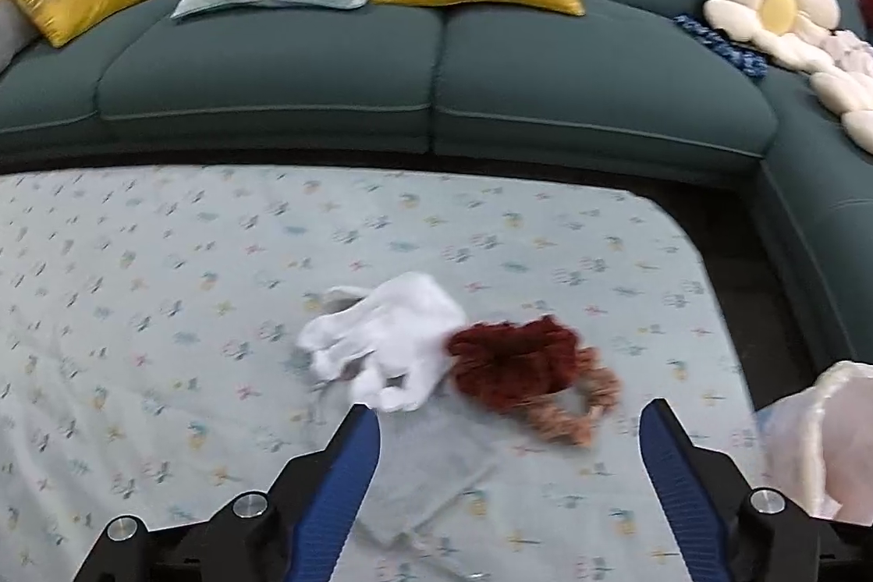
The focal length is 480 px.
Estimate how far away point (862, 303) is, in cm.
60.6
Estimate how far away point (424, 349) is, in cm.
31.9
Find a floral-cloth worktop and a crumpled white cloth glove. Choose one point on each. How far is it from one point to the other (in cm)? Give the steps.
Floral-cloth worktop: pixel (115, 321), depth ≈ 29.7 cm
Crumpled white cloth glove: pixel (388, 340), depth ≈ 31.6 cm
Difference in the image plane ≈ 24.1 cm
Depth difference = 31.6 - 29.7 = 1.9 cm
Total distance = sqrt(difference in the image plane^2 + depth difference^2) = sqrt(24.1^2 + 1.9^2) = 24.2 cm
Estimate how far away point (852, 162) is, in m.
0.754
